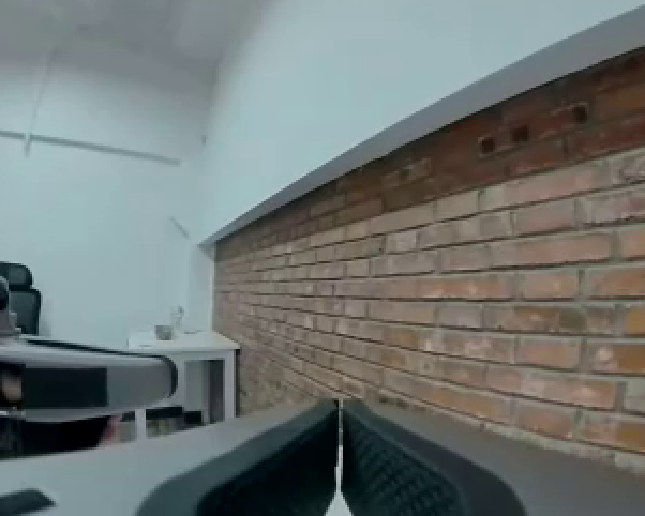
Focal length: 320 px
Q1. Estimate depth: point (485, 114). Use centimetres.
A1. The depth is 61.5 centimetres.

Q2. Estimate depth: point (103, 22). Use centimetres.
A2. The depth is 214.8 centimetres.

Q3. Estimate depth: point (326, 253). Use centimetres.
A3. The depth is 113.1 centimetres.

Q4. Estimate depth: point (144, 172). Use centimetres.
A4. The depth is 246.7 centimetres.

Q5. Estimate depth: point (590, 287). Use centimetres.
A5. The depth is 42.7 centimetres.

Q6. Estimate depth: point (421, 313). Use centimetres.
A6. The depth is 74.2 centimetres.

